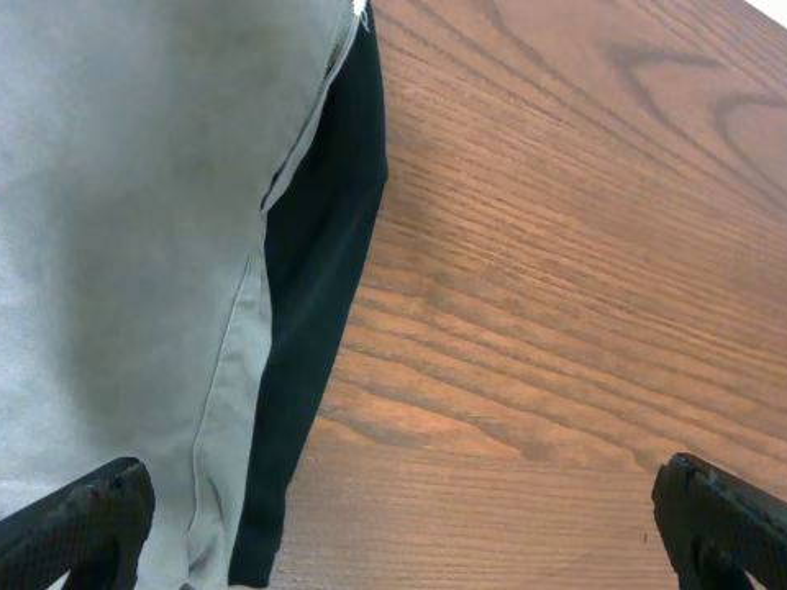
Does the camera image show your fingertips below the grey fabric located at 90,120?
Yes
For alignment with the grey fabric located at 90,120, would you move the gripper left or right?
Left
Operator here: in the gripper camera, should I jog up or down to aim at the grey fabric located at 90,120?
Up
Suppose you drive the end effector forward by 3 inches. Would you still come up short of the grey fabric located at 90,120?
Yes
